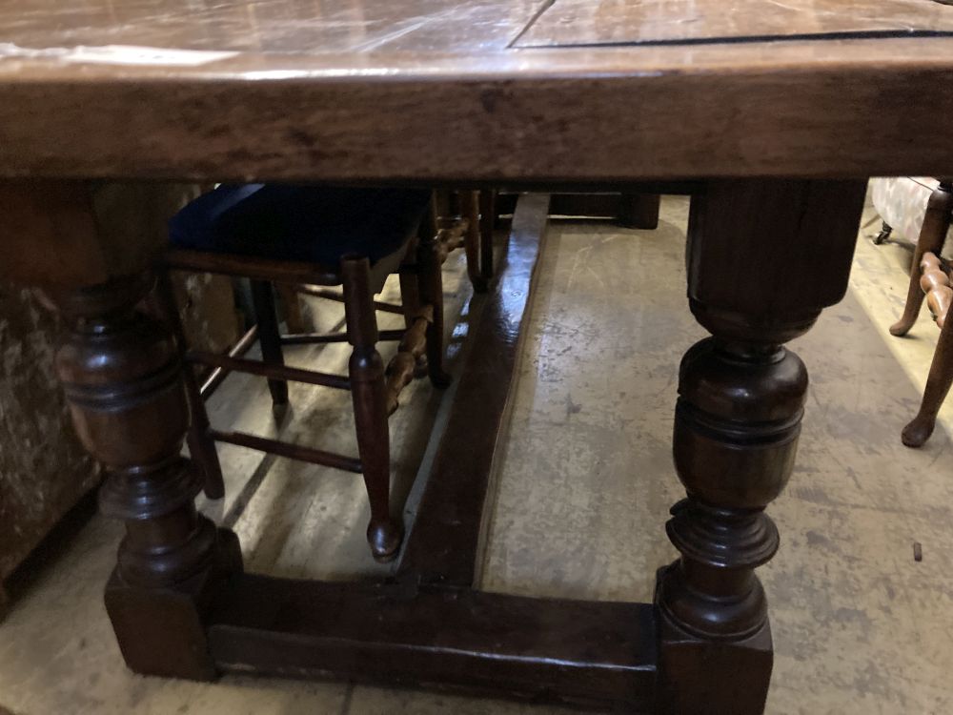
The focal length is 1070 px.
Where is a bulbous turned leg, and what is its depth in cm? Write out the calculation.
Position in the image: (145, 477)
Edges: (102, 285), (188, 677)
Size in the image = sqrt((188 - 102)^2 + (677 - 285)^2) = 401 px
Real size ≈ 46.8 cm
Depth = focal length * real size / size in the image = 1070 * 46.8 / 401 = 124.9 cm
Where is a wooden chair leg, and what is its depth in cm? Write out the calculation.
Position in the image: (370, 406)
Edges: (350, 257), (384, 561)
Size in the image = sqrt((384 - 350)^2 + (561 - 257)^2) = 306 px
Real size ≈ 40.6 cm
Depth = focal length * real size / size in the image = 1070 * 40.6 / 306 = 142.0 cm
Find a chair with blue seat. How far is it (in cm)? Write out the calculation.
Position in the image: (315, 258)
Edges: (275, 184), (390, 556)
Size in the image = sqrt((390 - 275)^2 + (556 - 184)^2) = 389 px
Real size ≈ 52.6 cm
Depth = focal length * real size / size in the image = 1070 * 52.6 / 389 = 144.7 cm
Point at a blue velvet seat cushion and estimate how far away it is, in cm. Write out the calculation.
Position in the image: (300, 222)
Edges: (169, 224), (422, 216)
Size in the image = sqrt((422 - 169)^2 + (224 - 216)^2) = 253 px
Real size ≈ 33.8 cm
Depth = focal length * real size / size in the image = 1070 * 33.8 / 253 = 142.9 cm
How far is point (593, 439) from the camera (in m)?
1.813
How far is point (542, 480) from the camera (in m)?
1.709
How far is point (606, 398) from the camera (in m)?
1.933
